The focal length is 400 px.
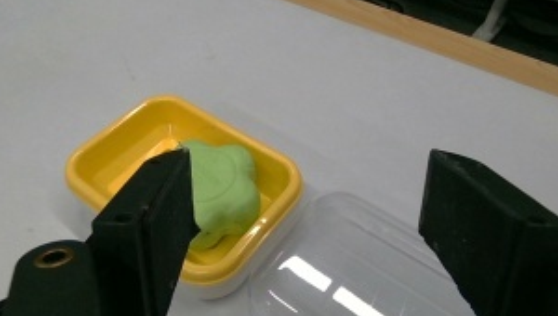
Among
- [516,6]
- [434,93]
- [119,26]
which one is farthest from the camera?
[516,6]

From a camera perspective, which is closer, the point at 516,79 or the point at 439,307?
the point at 439,307

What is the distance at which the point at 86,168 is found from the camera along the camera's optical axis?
249 millimetres

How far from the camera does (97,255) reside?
69 mm

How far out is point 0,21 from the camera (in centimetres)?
40.7

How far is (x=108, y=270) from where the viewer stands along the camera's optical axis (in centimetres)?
7.0

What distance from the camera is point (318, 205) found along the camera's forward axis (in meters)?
0.263

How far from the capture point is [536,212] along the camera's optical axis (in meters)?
0.072

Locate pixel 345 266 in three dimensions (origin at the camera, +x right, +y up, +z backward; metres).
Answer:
(0.039, -0.064, -0.237)

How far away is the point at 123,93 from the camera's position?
1.104 feet

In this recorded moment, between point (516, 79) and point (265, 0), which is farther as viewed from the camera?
point (265, 0)

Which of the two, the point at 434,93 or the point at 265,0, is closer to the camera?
the point at 434,93

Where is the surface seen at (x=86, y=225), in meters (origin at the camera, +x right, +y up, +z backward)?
(-0.123, -0.043, -0.253)

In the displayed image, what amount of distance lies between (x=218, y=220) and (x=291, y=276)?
5.6 centimetres

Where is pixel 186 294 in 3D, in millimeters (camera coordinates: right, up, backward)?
(-52, -77, -225)

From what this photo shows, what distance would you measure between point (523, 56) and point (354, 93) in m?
0.197

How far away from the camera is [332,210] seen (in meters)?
0.261

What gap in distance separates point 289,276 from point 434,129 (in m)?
0.166

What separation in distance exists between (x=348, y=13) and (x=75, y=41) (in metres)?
0.284

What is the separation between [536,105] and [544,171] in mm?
74

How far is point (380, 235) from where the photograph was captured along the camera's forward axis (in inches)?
9.85

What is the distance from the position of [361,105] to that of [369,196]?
3.58 inches

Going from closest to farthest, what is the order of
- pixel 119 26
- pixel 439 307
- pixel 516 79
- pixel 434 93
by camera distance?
pixel 439 307 < pixel 434 93 < pixel 516 79 < pixel 119 26
